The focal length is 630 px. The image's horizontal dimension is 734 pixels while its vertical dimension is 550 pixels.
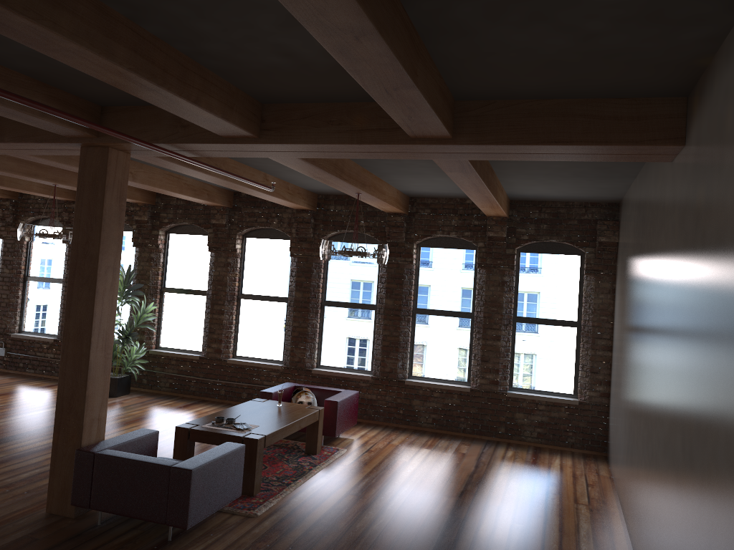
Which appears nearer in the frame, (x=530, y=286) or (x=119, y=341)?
(x=530, y=286)

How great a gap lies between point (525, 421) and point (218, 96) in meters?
6.53

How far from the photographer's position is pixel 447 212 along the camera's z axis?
9.26 meters

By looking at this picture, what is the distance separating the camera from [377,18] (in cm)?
256

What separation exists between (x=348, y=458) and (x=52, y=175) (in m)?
5.41

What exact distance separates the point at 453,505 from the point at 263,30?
15.7 ft

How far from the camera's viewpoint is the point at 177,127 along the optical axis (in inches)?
197

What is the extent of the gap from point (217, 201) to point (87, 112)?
479 centimetres

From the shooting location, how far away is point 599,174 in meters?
6.66

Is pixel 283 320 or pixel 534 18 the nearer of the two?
pixel 534 18

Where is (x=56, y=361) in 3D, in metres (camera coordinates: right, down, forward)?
(-5.44, 2.03, 11.15)

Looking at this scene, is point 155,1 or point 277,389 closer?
point 155,1

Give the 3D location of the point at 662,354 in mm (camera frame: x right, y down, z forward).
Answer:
(2038, 753, 4377)

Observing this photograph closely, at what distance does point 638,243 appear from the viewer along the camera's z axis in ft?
20.3

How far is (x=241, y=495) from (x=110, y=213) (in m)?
2.86

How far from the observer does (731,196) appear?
2775 millimetres

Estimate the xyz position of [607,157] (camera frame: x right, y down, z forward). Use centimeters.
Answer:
(168, -61, 443)

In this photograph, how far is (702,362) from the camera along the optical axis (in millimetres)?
3152

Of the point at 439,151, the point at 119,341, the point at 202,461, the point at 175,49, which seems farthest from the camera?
the point at 119,341

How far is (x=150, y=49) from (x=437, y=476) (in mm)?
5433

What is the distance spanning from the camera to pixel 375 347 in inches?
376

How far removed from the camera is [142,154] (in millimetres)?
5612

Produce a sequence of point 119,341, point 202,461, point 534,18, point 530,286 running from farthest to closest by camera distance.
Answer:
point 119,341 → point 530,286 → point 202,461 → point 534,18
